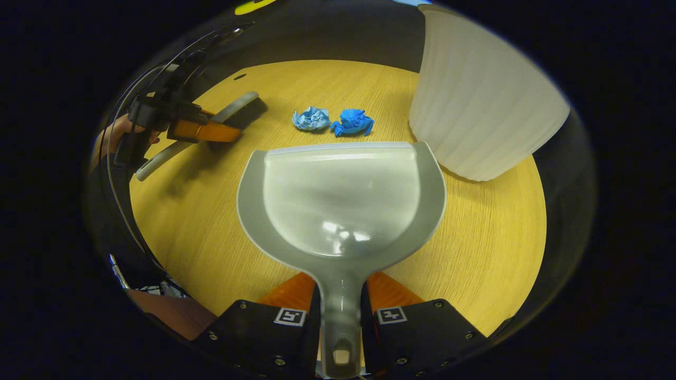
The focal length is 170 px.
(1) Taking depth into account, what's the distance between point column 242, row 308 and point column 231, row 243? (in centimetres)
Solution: Approx. 15.2 cm.
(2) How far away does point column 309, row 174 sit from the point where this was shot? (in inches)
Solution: Approx. 7.3 in.
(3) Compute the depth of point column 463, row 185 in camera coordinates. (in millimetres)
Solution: Approx. 186 mm.
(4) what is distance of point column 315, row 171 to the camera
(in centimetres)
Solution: Approx. 18.6 cm.
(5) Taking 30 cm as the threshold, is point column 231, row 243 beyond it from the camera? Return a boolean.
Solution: False
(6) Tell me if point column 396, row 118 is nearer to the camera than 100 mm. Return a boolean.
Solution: False
